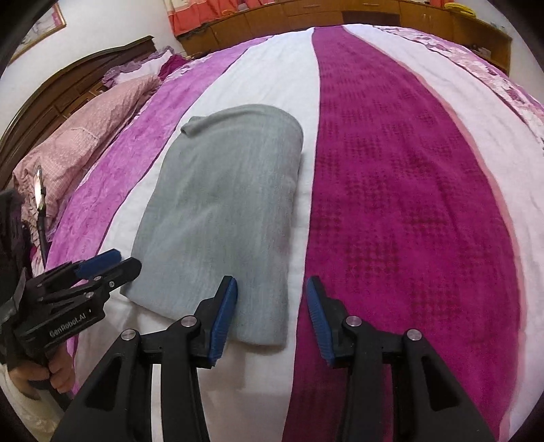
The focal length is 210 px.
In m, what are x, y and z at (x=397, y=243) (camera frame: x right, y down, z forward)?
(0.083, 0.010, 0.120)

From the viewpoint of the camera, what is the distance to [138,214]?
0.745ft

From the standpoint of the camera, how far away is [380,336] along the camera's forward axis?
7.0cm

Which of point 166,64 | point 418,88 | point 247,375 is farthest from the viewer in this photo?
point 166,64

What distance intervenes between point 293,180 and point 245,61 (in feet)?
2.059

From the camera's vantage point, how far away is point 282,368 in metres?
0.103

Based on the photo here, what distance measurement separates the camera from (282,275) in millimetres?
120

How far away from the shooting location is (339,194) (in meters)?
0.153

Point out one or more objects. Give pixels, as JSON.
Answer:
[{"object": "pink pillow", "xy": [85, 135]}, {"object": "dark wooden headboard", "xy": [68, 91]}]

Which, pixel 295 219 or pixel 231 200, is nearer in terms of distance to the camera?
pixel 231 200

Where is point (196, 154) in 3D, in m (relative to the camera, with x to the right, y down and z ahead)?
(-0.068, -0.067, 0.172)

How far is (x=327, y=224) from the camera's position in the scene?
0.471ft

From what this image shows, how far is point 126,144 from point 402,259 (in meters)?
0.637

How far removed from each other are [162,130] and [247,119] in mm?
331

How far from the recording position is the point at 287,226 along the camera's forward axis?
0.438 ft

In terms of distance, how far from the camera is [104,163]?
0.446 meters

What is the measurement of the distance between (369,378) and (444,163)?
186mm

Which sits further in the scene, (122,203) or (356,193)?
(122,203)
